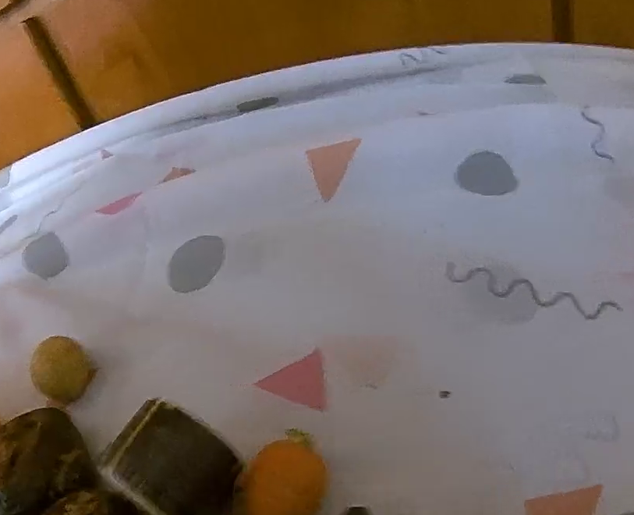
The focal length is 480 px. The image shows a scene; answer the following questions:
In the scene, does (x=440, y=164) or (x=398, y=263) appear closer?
(x=398, y=263)

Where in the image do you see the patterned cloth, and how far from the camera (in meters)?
[569,332], 0.144 meters

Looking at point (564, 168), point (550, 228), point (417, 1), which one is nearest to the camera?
point (550, 228)

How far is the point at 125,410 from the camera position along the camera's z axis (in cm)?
15.8

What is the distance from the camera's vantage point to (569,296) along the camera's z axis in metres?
0.156

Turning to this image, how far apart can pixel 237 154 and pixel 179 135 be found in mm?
66

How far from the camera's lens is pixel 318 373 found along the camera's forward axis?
15.2cm

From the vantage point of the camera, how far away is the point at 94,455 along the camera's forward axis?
0.145 metres

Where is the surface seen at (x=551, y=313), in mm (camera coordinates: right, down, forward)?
(81, 15, 152)

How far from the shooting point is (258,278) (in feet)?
0.634

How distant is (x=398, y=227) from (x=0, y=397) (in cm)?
19.1

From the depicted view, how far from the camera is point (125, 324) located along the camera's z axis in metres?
0.193

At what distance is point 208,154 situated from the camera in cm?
29.6

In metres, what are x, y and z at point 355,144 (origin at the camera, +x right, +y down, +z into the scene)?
(0.018, -0.052, 0.216)

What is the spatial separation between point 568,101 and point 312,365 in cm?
23.4

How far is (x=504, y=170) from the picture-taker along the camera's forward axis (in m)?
0.212

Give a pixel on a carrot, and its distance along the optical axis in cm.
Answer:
(278, 514), 10.3 cm

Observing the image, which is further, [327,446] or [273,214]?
[273,214]

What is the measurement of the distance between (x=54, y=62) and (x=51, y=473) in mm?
335
